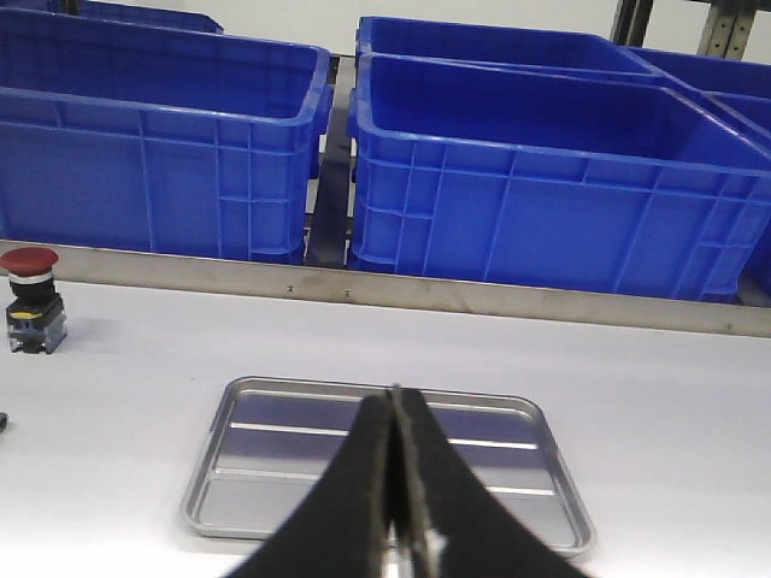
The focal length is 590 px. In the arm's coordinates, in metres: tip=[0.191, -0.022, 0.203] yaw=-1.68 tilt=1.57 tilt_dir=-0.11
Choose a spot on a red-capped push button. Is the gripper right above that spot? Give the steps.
Red-capped push button: at (28, 261)
Going straight down, the gripper lands: below the picture
Gap right in the picture ~ -0.253 m
Gap up in the picture ~ 0.313 m
Picture right, in the arm's axes = (cos(yaw), sin(yaw)) = (cos(-1.68), sin(-1.68)) = (-0.109, -0.994)
Picture up, in the arm's axes = (-sin(yaw), cos(yaw)) = (0.994, -0.109)
Move = gap right * picture right + gap up * picture up = -0.253 * (-0.109, -0.994) + 0.313 * (0.994, -0.109) = (0.339, 0.217) m
Goal = tip + move = (0.191, -0.022) + (0.339, 0.217) = (0.530, 0.195) m
Length of the move = sqrt(0.339**2 + 0.217**2) = 0.403 m
Lined up (within 0.02 m)? 0.403 >= 0.02, so no
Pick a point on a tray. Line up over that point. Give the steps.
Tray: at (277, 432)
Going straight down, the gripper lands: below the picture
Gap right in the picture ~ -0.056 m
Gap up in the picture ~ 0.242 m
Picture right, in the arm's axes = (cos(yaw), sin(yaw)) = (cos(-1.68), sin(-1.68)) = (-0.109, -0.994)
Picture up, in the arm's axes = (-sin(yaw), cos(yaw)) = (0.994, -0.109)
Move = gap right * picture right + gap up * picture up = -0.056 * (-0.109, -0.994) + 0.242 * (0.994, -0.109) = (0.247, 0.029) m
Goal = tip + move = (0.191, -0.022) + (0.247, 0.029) = (0.438, 0.007) m
Length of the move = sqrt(0.247**2 + 0.029**2) = 0.249 m
Lined up already (within 0.02 m)? 0.249 >= 0.02, so no
